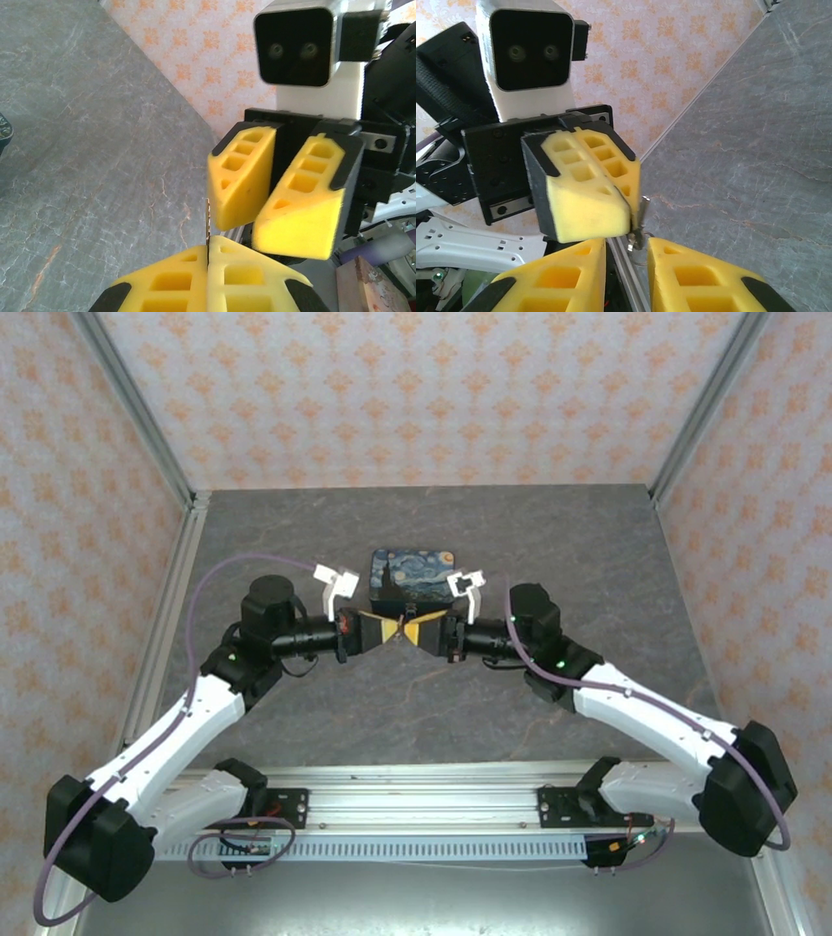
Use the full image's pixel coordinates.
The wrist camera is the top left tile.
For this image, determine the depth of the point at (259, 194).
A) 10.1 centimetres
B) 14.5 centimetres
B)
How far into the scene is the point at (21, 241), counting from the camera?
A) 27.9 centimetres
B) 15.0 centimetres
A)
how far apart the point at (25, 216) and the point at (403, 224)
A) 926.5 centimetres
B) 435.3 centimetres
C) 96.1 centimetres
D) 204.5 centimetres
C)
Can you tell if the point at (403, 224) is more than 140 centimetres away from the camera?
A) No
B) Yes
A)
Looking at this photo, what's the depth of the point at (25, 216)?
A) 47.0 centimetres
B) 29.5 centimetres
B)
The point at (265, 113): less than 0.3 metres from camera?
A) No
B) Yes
B)
